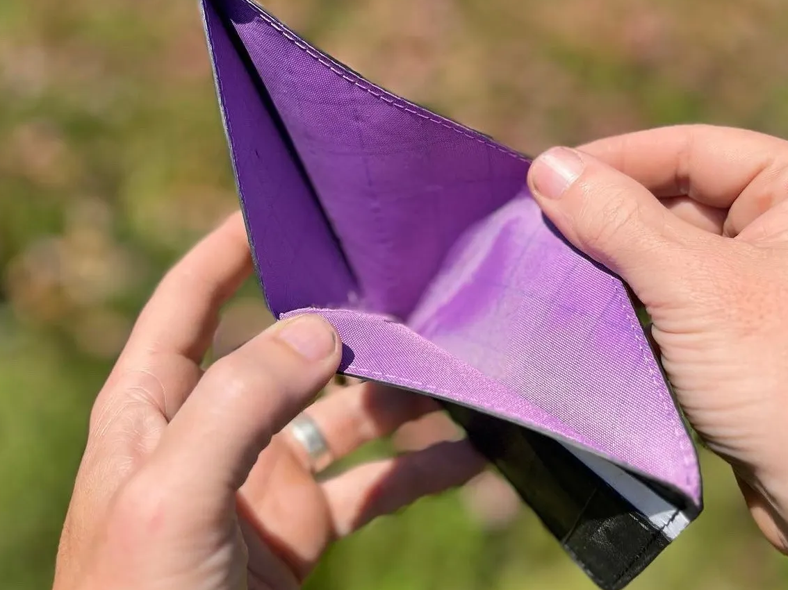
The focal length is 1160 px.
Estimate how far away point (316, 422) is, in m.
0.35
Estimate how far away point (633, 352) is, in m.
0.26
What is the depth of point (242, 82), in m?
0.27
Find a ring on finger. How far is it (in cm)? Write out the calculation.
Position in the image: (311, 441)
Edges: (297, 416), (325, 468)
Apparent span = √((325 - 297)² + (468 - 416)²) = 59 px
True span ≈ 1.8 cm
Depth = focal length · true span / apparent span = 1160 · 1.8 / 59 = 35.4 cm
